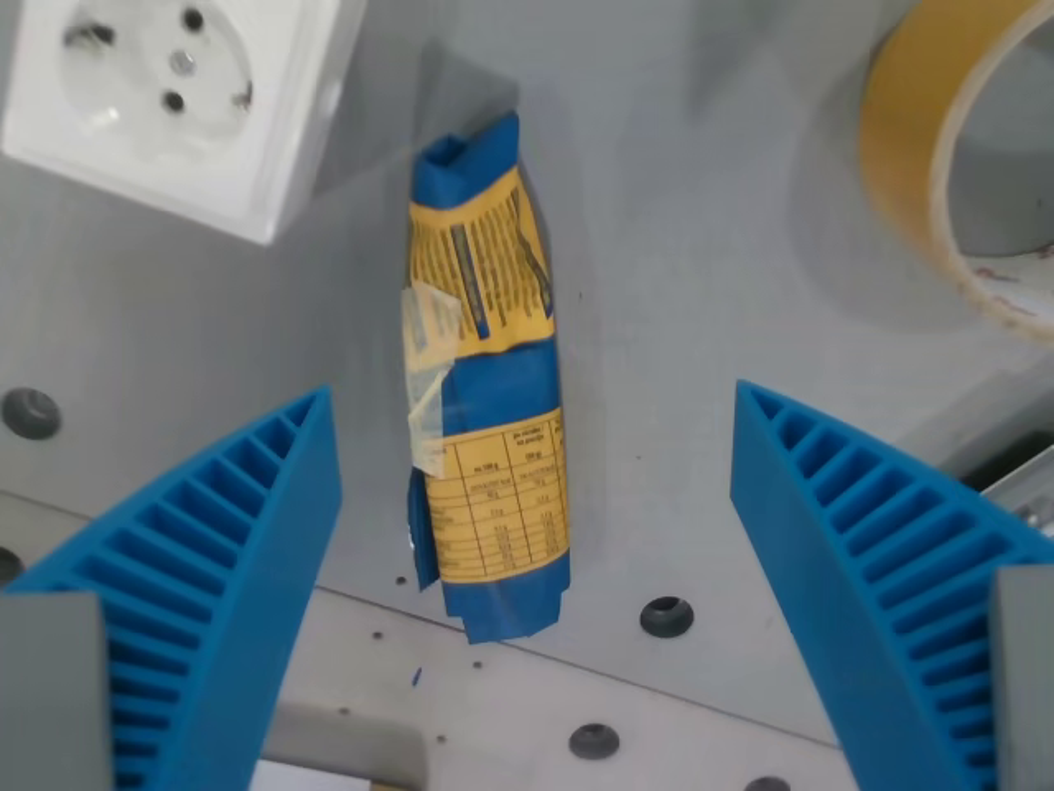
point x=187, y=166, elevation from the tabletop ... 48 mm.
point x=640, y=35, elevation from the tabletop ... 0 mm.
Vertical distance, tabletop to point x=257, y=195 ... 49 mm.
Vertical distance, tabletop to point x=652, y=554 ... 0 mm.
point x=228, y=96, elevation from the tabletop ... 36 mm.
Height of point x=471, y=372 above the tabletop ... 26 mm.
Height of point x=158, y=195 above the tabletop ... 50 mm.
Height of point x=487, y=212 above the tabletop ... 30 mm.
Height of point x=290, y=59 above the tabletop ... 48 mm.
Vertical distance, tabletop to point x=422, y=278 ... 29 mm.
